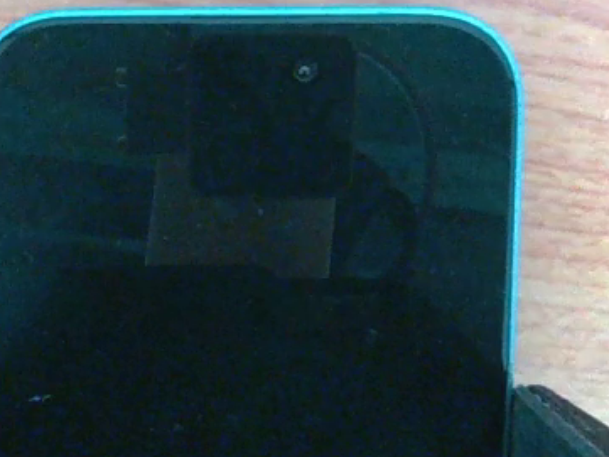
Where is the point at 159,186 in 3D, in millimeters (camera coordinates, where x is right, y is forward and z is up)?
(-19, 85, 6)

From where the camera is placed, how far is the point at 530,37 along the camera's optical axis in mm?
96

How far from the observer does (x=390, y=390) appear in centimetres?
9.2

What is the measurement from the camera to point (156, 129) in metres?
0.084

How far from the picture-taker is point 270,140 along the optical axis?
86 mm

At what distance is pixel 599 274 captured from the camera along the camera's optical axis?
0.103 metres

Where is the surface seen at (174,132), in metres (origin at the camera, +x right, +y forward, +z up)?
(-0.017, 0.084, 0.013)

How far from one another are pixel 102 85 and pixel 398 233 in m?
0.044

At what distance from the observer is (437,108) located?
8.8 centimetres

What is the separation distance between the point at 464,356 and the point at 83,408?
0.171 feet

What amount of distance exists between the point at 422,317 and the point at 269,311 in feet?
0.068

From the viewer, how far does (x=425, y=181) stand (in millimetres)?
89

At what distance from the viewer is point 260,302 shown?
8.9 centimetres

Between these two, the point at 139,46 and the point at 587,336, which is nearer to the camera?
the point at 139,46

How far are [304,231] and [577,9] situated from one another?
51mm

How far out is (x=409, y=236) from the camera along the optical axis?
3.54 inches

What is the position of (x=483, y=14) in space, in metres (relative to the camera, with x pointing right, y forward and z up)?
(0.025, 0.095, 0.031)
